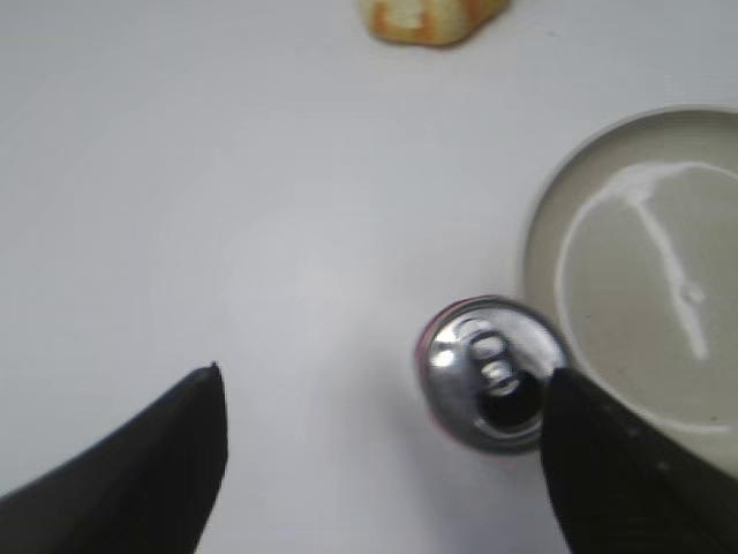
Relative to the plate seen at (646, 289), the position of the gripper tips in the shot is lower.
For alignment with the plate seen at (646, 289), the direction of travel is right.
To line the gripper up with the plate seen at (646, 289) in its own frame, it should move 15.2 cm to the right and 5.8 cm down.
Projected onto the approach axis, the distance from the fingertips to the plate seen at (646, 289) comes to 19.2 cm.
